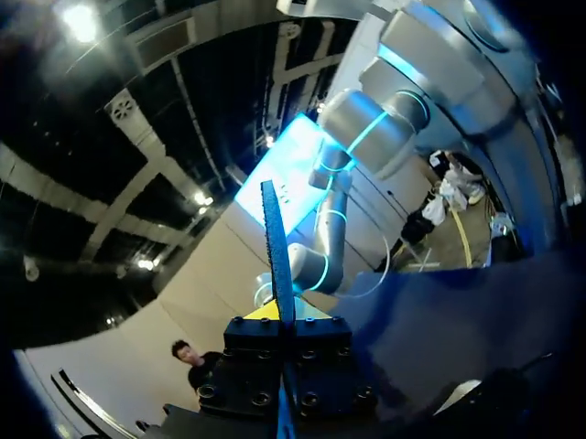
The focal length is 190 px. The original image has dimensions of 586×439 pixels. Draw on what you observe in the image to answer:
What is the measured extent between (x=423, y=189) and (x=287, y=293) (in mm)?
3028

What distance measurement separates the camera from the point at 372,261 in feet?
7.226

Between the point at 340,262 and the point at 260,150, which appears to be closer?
the point at 340,262

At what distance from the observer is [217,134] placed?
4514 millimetres

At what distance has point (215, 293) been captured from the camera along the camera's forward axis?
2.114 meters

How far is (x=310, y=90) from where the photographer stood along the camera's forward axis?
559.9cm

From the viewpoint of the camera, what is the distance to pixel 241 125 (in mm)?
4905

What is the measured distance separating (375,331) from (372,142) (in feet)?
1.872

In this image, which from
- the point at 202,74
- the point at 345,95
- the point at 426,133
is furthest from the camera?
the point at 202,74

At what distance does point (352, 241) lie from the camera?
2217 millimetres

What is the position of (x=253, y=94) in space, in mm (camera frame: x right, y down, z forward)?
(-1027, -3507, 4332)

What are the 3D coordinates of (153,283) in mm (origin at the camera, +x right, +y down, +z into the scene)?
(-4971, 2164, 5466)

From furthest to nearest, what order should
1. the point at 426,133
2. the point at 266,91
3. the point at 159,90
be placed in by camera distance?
the point at 266,91 > the point at 159,90 > the point at 426,133

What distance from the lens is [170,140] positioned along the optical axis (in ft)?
11.499

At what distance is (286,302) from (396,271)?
2.285 meters

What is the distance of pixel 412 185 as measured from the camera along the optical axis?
7.668 feet

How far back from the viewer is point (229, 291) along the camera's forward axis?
211.5 centimetres

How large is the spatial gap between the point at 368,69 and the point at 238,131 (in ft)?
17.667

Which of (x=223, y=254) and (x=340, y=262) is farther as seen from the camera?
(x=223, y=254)

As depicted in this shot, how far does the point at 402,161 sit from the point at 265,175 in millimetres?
1489

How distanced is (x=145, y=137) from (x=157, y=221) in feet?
8.747

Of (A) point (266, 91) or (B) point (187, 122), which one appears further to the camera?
(A) point (266, 91)

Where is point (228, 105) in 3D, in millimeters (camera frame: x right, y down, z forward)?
(-1588, -3006, 4069)
